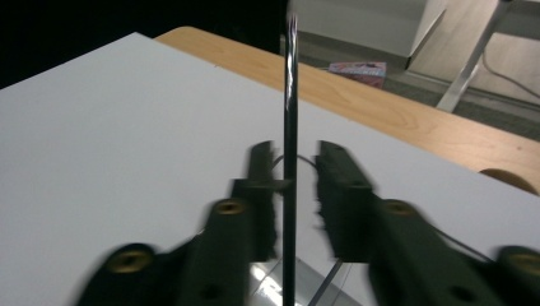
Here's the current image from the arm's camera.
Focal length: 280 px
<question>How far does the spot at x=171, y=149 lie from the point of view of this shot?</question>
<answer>27 centimeters</answer>
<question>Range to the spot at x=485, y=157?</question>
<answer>27 centimeters</answer>
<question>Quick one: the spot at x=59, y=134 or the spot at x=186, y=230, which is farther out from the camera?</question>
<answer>the spot at x=59, y=134</answer>
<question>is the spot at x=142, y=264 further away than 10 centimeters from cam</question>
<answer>nope</answer>
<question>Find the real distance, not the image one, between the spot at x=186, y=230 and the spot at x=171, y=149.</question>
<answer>9 centimeters</answer>
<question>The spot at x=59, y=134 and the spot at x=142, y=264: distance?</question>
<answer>31 centimeters</answer>
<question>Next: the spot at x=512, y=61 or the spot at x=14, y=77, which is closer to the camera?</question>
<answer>the spot at x=14, y=77</answer>
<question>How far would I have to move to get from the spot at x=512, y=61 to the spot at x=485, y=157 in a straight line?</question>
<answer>180 centimeters</answer>
